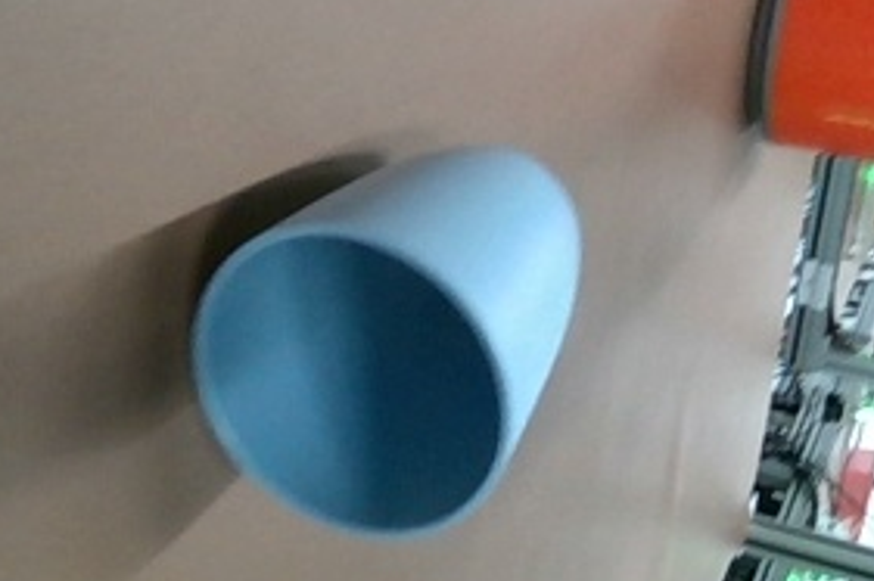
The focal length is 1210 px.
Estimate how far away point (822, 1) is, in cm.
85.4
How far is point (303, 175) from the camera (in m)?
0.310
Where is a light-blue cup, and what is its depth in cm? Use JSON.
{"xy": [377, 340], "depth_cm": 32.2}
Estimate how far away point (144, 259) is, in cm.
25.5
